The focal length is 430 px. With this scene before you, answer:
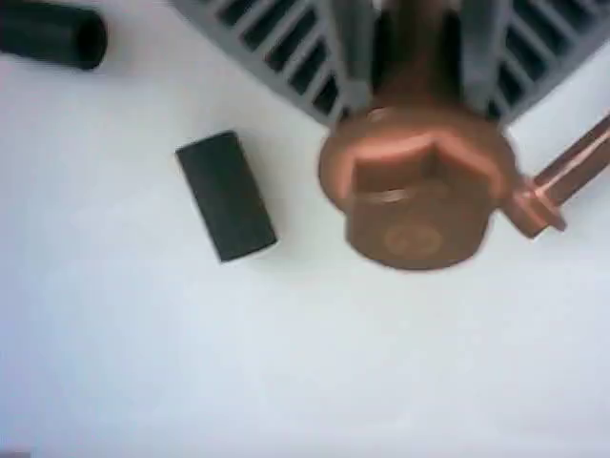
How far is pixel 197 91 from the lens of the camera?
0.245 m

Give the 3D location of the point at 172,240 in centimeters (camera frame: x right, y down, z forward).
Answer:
(-6.4, 0.9, 22.9)

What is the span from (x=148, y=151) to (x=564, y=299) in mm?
275

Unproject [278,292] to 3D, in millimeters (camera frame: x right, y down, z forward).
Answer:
(-9, 38, 238)

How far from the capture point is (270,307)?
9.27 inches

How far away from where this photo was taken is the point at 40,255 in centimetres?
21.2

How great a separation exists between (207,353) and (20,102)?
160 mm

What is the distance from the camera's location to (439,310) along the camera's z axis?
26.1 cm

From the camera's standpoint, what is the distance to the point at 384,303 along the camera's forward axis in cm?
25.3

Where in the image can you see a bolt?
(415, 191)

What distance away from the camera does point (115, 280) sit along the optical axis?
0.716 ft

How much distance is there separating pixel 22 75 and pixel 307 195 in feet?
0.532

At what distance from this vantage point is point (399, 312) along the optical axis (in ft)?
0.834

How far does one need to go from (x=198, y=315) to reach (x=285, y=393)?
6.2cm

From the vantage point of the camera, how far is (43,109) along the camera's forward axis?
0.736 feet
